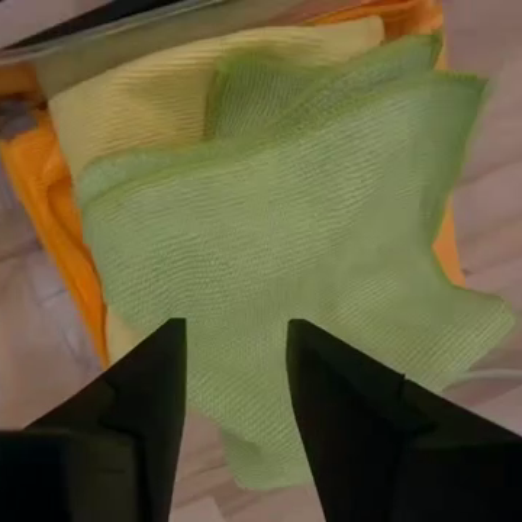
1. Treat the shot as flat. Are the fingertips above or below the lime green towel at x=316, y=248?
Below
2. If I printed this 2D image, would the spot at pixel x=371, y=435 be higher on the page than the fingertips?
No
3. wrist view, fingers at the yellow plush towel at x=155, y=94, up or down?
up
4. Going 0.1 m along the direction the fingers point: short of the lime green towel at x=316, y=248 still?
No
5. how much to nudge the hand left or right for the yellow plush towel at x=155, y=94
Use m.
left 0.028
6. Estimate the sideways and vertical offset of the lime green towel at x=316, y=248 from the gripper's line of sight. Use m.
right 0.030, up 0.005
